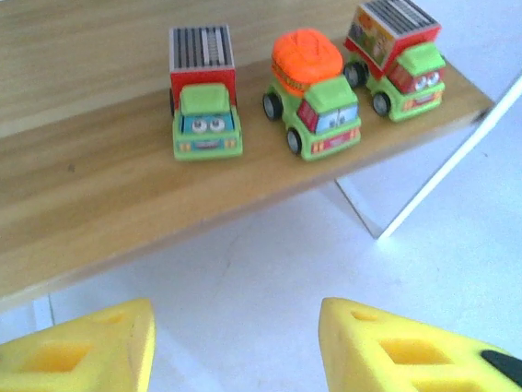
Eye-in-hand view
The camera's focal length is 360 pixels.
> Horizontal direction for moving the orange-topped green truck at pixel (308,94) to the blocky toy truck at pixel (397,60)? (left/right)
Right
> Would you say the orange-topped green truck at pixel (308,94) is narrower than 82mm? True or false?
True
